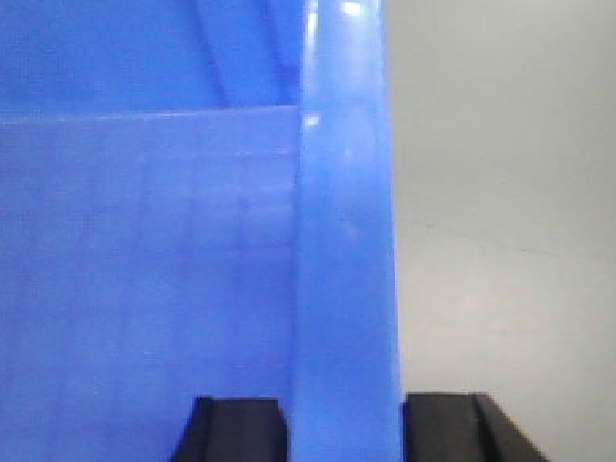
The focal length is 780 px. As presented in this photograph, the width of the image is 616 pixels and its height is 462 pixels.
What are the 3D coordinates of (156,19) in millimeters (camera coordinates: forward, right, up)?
(294, -56, 78)

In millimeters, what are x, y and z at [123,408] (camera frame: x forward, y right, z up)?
(287, -67, -64)

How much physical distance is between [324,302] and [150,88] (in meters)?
0.210

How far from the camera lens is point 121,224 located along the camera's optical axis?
11.70 inches

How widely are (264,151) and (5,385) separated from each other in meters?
0.131

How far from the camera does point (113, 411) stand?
0.938 feet

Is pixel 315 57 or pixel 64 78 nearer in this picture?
pixel 315 57

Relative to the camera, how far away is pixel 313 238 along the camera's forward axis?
0.108m

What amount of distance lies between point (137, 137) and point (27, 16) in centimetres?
5.8

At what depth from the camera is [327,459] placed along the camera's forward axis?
101 millimetres

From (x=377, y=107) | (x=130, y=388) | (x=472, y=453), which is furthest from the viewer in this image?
(x=130, y=388)

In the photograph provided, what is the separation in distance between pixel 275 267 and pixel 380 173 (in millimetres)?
204

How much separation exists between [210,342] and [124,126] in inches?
3.71

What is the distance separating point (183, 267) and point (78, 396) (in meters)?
0.059

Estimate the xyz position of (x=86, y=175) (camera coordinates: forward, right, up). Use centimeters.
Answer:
(30.9, -8.6, 2.2)

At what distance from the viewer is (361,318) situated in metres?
0.114

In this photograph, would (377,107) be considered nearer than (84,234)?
Yes

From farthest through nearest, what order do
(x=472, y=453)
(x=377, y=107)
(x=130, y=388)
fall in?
(x=130, y=388)
(x=377, y=107)
(x=472, y=453)

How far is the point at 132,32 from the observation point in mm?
301

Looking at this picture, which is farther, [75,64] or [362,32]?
[75,64]

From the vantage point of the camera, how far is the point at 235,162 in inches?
12.76

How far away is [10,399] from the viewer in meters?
0.288

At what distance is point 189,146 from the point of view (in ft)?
1.046
